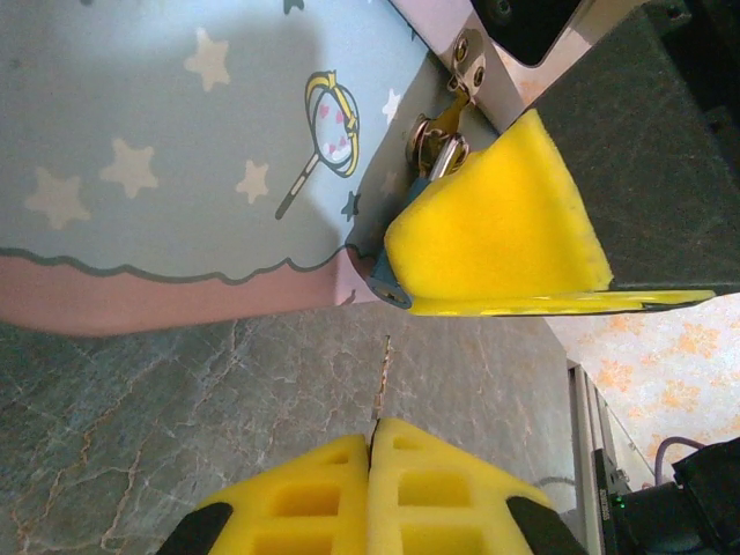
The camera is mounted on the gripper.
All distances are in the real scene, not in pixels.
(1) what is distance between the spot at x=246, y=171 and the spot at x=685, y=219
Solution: The vector from the spot at x=246, y=171 to the spot at x=685, y=219 has a length of 75 millimetres.
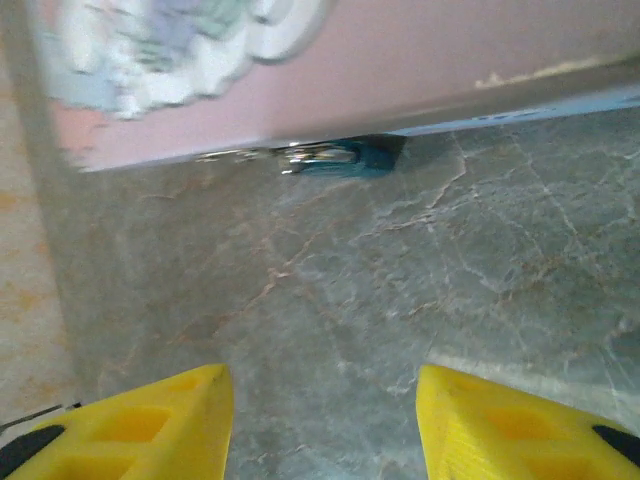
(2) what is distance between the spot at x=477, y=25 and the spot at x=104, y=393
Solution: The vector from the spot at x=477, y=25 to the spot at x=104, y=393 has a length of 518 millimetres.
